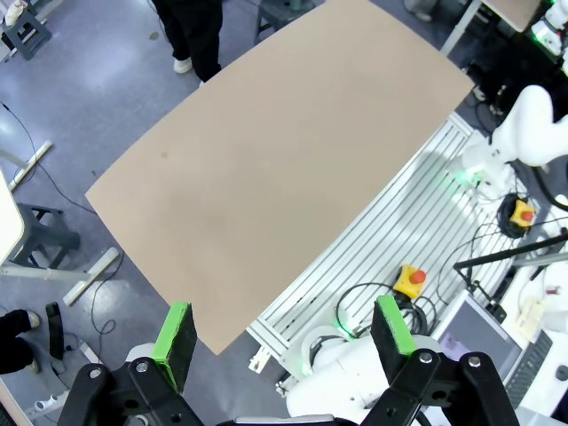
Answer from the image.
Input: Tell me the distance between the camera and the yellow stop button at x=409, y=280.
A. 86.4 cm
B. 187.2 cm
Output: A
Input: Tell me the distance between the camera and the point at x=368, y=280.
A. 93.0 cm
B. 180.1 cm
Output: A
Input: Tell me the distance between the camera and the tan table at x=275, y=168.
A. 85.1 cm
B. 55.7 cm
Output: A
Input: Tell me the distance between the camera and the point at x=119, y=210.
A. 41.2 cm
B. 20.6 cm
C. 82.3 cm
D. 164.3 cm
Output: C
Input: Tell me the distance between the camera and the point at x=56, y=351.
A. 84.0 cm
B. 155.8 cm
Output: B
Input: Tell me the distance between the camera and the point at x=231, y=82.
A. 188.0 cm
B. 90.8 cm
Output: B
